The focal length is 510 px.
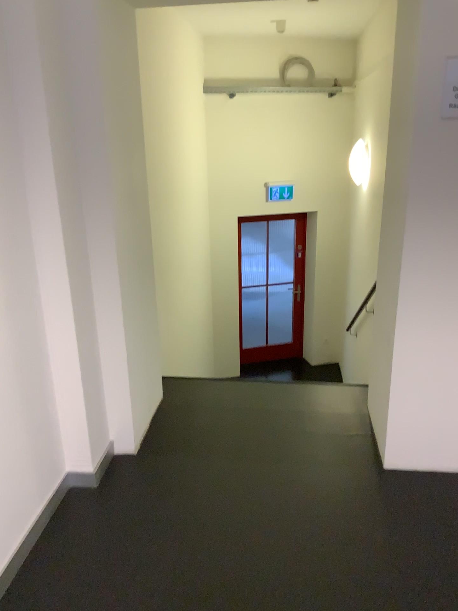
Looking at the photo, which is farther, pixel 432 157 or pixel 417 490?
pixel 417 490

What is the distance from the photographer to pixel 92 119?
2135 millimetres

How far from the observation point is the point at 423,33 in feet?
6.15

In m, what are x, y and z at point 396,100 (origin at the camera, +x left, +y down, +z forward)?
(-0.74, -0.91, 2.24)

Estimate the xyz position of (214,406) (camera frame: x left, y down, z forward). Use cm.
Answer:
(9, 60, 304)

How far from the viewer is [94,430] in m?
2.41

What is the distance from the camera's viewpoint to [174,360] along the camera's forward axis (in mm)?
4185

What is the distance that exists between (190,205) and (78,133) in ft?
6.87

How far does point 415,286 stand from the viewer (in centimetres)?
214

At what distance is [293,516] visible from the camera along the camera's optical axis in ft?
7.10

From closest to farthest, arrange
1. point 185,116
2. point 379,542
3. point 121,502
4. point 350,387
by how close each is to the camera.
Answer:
point 379,542
point 121,502
point 350,387
point 185,116

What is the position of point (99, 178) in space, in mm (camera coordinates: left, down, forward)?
(570, -557, 2236)

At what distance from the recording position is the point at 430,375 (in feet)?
7.43

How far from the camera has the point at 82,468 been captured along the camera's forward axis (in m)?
2.32

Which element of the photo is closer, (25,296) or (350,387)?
(25,296)

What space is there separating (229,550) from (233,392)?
4.26 feet

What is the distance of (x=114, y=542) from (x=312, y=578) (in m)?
0.78

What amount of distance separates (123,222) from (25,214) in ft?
1.87

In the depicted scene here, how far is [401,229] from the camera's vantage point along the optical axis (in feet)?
7.01

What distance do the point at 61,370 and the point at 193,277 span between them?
2128 millimetres

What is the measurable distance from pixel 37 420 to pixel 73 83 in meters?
1.37

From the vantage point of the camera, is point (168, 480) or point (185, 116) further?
point (185, 116)

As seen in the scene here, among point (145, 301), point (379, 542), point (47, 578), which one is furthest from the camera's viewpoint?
point (145, 301)
